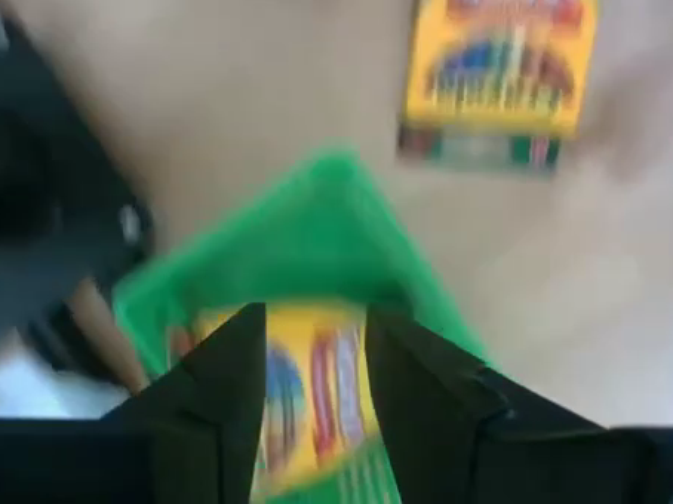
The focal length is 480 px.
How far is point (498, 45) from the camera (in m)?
0.198
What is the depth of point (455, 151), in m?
0.216
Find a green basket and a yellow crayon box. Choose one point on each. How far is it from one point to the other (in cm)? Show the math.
Green basket: at (316, 243), depth ≈ 22.3 cm
Yellow crayon box: at (504, 30), depth ≈ 19.7 cm
Offset in the image plane ≈ 11.6 cm
Depth offset = 22.3 − 19.7 = 2.6 cm
Distance = √(offset in the image plane² + depth offset²) = √(11.6² + 2.6²) = 11.9 cm
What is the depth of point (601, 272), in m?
0.220
